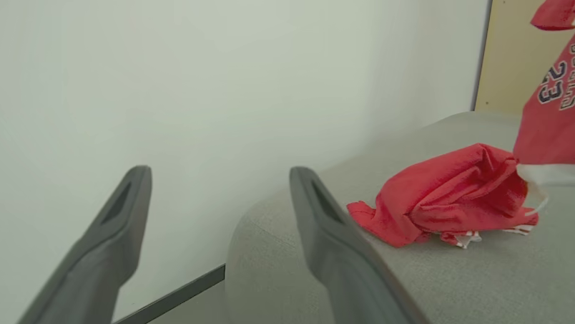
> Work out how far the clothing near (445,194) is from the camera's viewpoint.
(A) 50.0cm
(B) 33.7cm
(A)
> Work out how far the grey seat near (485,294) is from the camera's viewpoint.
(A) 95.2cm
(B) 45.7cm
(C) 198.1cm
(B)
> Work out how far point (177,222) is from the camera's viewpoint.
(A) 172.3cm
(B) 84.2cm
(B)
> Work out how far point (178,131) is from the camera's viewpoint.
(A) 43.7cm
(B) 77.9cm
(B)
